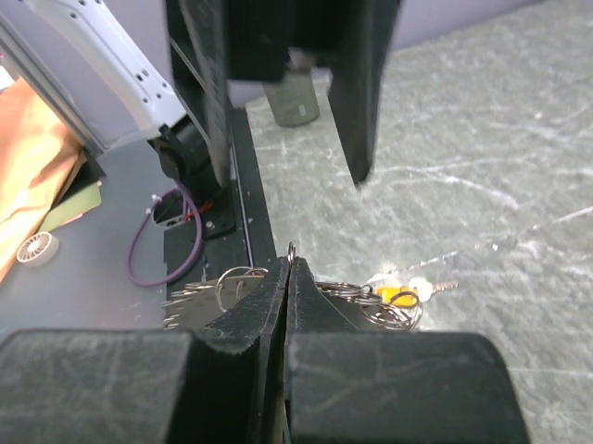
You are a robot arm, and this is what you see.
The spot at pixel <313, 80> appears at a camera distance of 30.1 inches.
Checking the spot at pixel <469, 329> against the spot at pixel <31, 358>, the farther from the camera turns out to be the spot at pixel <469, 329>.
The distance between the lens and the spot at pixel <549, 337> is 13.7 inches.
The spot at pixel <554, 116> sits 21.1 inches from the camera.
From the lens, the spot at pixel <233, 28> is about 6.9 inches away.
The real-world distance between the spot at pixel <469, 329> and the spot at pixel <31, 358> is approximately 15.9 inches.
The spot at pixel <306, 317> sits 3.4 inches from the camera.
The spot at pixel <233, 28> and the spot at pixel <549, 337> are 15.1 inches apart.
